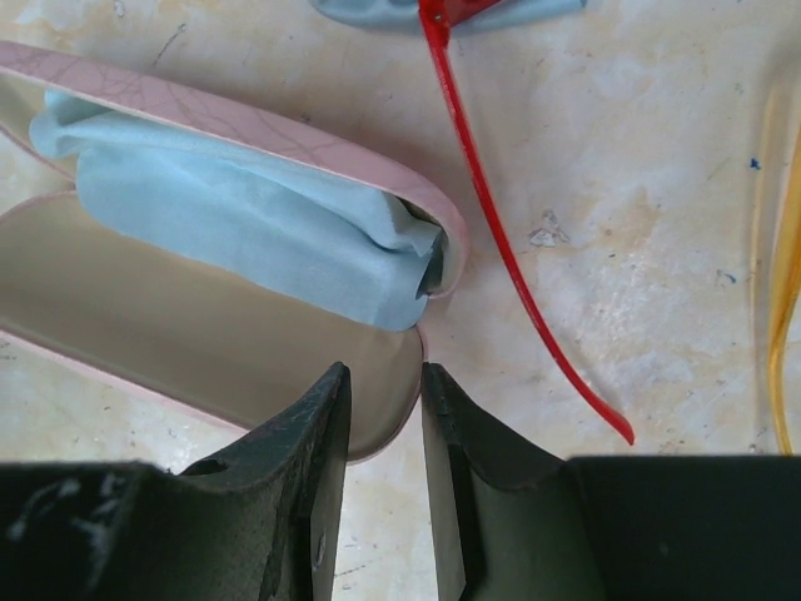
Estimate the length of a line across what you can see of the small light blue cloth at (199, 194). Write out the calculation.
Real size: about 13.4 cm
Opposite edges: (31, 133), (438, 281)
Apparent size = sqrt((438 - 31)^2 + (281 - 133)^2) = 433 px
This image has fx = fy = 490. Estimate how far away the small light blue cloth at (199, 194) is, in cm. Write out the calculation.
Distance = focal length * real size / apparent size = 490 * 13.4 / 433 = 15.2 cm
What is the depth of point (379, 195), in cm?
13.6
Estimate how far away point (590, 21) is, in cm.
14.3
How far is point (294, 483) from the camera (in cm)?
6.2
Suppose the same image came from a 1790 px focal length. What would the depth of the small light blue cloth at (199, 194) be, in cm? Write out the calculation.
Distance = focal length * real size / apparent size = 1790 * 13.4 / 433 = 55.4 cm
